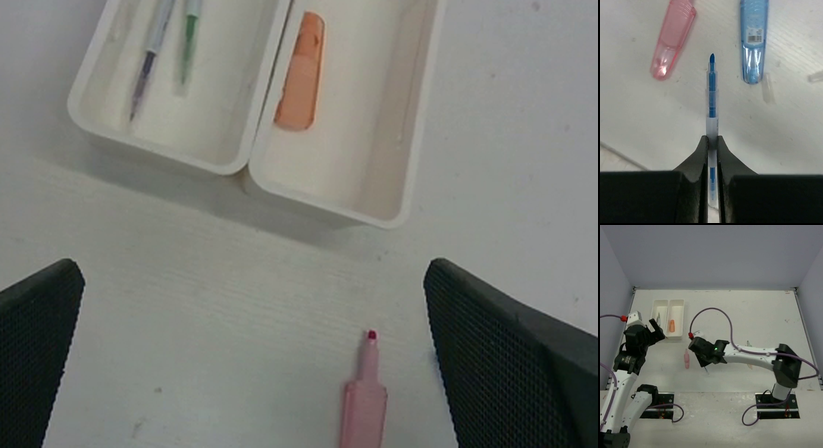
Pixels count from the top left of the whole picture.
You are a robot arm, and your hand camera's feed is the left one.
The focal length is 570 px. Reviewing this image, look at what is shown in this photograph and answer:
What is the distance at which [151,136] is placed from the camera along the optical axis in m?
0.35

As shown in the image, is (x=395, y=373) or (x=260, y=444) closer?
(x=260, y=444)

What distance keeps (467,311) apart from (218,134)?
272 mm

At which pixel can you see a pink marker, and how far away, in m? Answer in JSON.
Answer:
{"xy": [362, 443], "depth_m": 0.354}

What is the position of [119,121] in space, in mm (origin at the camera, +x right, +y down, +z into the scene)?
(-111, -64, 348)

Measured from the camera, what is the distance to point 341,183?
0.39 meters

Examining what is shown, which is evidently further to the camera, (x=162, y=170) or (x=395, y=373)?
(x=395, y=373)

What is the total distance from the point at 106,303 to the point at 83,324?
17mm

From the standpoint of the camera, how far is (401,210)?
1.089ft

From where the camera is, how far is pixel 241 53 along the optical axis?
0.38m

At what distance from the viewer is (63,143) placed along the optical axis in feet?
1.11

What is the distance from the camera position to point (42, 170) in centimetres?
33.3

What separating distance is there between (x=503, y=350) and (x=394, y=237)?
296mm

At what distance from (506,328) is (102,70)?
0.28 meters

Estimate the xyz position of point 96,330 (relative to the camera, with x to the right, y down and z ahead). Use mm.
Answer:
(-117, 62, 328)

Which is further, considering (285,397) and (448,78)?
(448,78)

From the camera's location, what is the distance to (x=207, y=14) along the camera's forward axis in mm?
378

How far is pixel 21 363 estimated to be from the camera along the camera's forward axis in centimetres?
11.4
